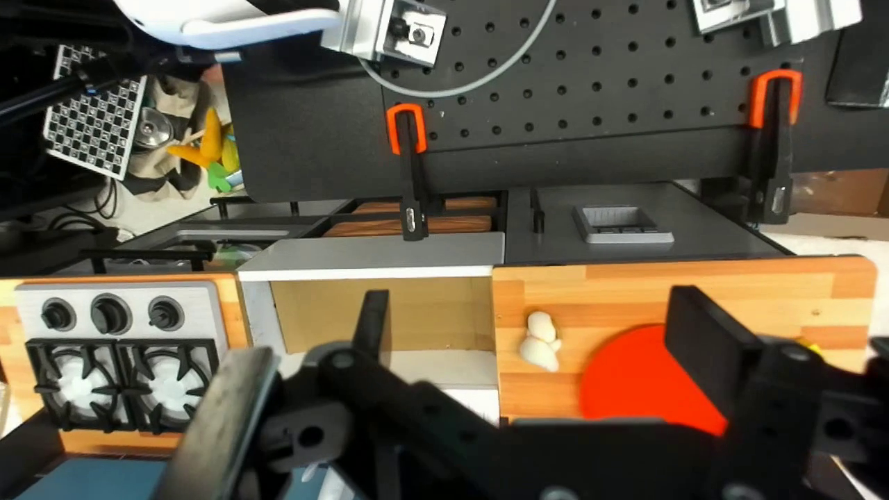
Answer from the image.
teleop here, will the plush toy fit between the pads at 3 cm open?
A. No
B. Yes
A.
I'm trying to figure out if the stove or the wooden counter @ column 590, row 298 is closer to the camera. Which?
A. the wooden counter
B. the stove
A.
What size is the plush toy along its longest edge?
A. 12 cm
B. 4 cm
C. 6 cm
C.
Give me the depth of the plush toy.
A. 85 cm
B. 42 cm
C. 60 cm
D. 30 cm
C.
